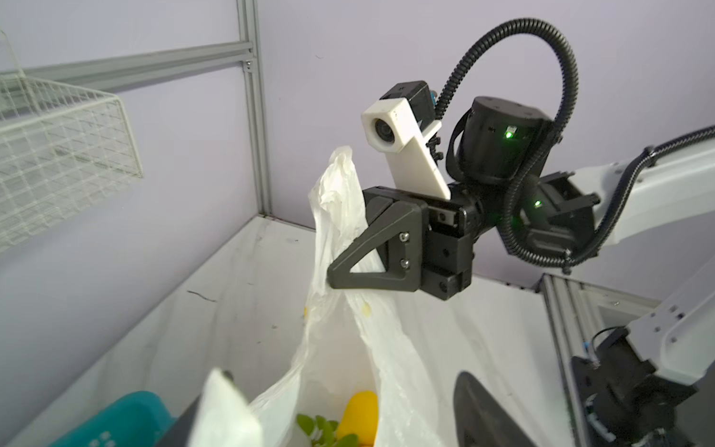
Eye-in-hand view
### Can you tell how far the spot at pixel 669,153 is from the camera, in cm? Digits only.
28.4

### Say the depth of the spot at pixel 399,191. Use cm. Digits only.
28.2

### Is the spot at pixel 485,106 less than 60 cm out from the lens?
Yes.

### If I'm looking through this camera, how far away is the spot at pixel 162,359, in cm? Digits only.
51.9

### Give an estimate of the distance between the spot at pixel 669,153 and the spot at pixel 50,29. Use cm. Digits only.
65.5

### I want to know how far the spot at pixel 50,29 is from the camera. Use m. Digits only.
0.357

